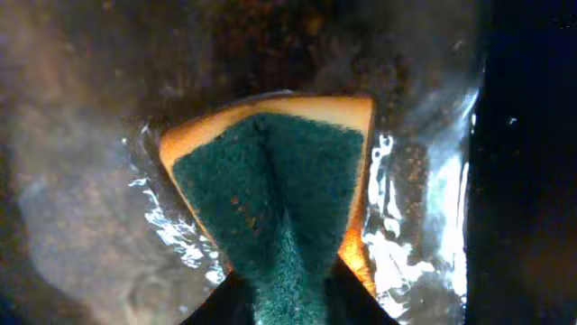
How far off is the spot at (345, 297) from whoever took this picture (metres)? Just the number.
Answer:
0.064
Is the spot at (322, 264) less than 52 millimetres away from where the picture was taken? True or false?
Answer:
false
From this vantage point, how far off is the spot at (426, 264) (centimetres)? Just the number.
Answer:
10.8
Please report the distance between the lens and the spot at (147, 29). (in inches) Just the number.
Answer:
3.0
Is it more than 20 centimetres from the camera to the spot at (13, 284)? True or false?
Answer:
false
